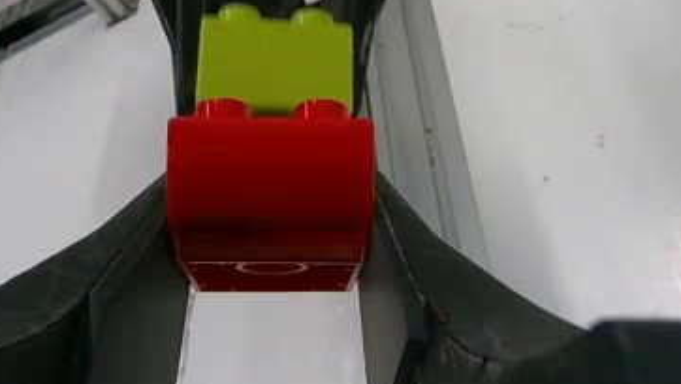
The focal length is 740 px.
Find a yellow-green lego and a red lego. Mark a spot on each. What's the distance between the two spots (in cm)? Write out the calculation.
Yellow-green lego: at (273, 63), depth: about 15.3 cm
Red lego: at (269, 191), depth: about 11.6 cm
Gap across the image: about 2.1 cm
Depth gap = 15.3 - 11.6 = 3.7 cm
Total distance = sqrt(gap across the image^2 + depth gap^2) = sqrt(2.1^2 + 3.7^2) = 4.3 cm
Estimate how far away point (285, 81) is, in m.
0.151
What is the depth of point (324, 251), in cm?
12.0
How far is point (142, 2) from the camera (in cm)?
89.4
